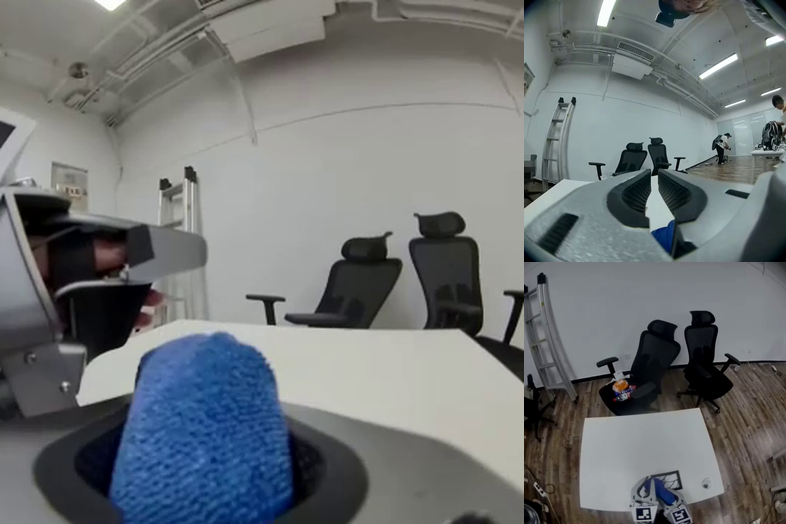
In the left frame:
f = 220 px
Depth difference? point x=284, y=85 vs. point x=346, y=278. No need to be exact.
Answer:
0.5 m.
distance camera point x=160, y=239
No need to be exact.
Answer:
0.1 m.
From this vantage point, how far off is point x=182, y=164? No need to be exact.
Answer:
2.1 m.
How far is point x=242, y=177 from where the picture was taken? No need to be exact.
Answer:
2.0 m.
From where this photo was taken, how far away is point x=83, y=202? No need to be exact.
Answer:
1.9 m.
How far from the camera would you say point x=98, y=115 is? No need to be exact.
Answer:
2.0 m.
